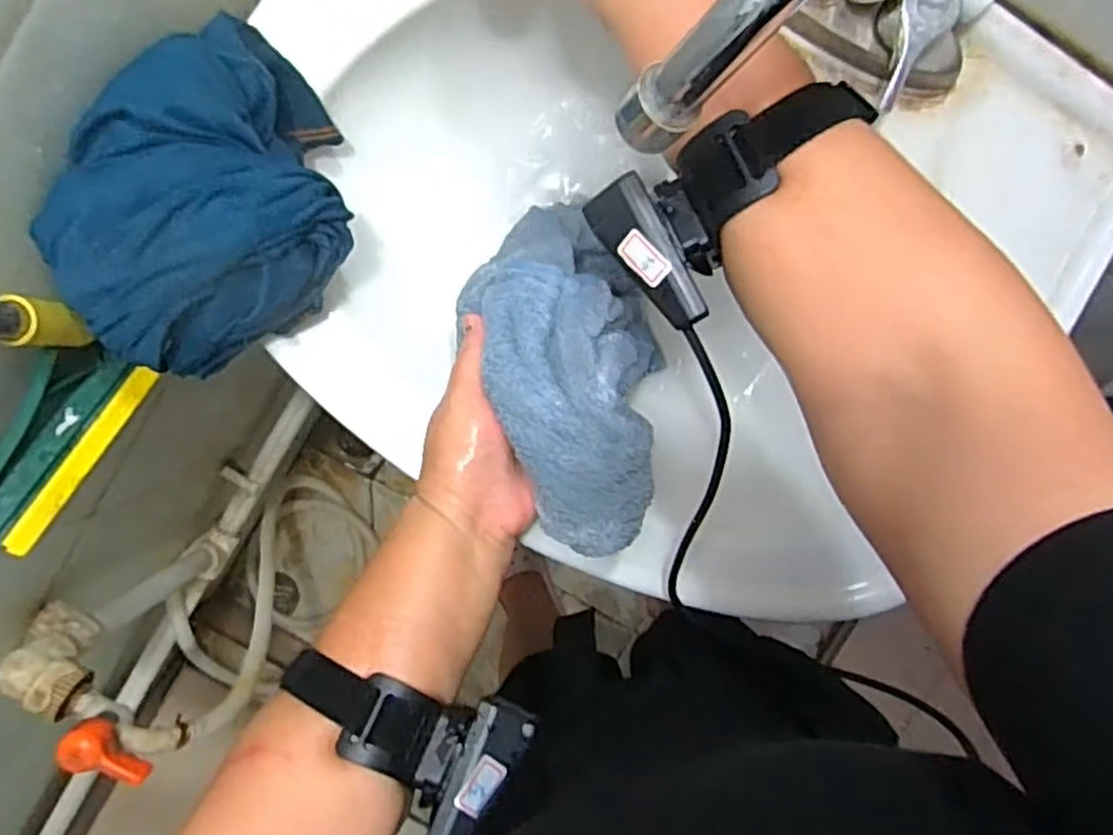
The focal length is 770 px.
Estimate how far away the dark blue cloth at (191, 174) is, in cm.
37.7
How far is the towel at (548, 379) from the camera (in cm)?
42.5
